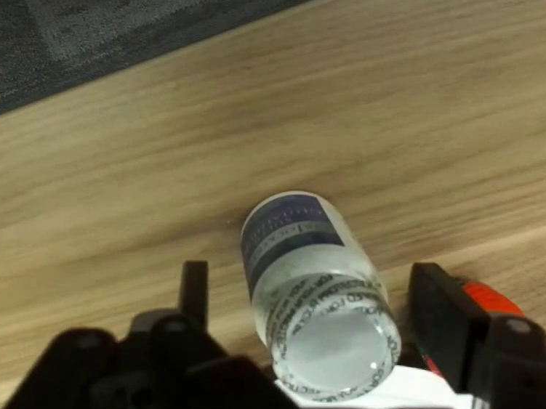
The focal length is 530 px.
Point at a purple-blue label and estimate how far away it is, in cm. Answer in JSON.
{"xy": [289, 226], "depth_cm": 19.7}
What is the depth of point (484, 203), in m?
0.234
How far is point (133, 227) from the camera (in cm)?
23.4
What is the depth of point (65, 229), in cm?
23.4
